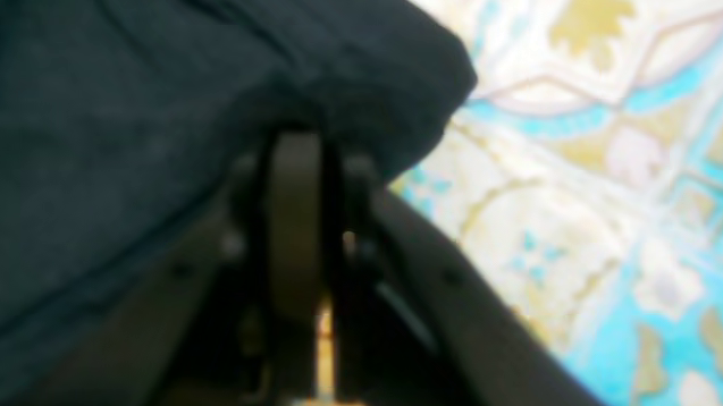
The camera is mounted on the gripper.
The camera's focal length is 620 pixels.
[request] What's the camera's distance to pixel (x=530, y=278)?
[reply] around 0.135 m
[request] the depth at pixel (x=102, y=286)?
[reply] around 0.138 m
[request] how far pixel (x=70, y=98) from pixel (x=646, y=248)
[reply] around 0.130 m
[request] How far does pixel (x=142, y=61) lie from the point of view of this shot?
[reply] around 0.138 m
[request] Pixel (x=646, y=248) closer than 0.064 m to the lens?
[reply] no
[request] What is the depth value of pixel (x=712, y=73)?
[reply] around 0.127 m
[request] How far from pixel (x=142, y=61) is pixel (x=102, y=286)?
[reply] around 0.052 m
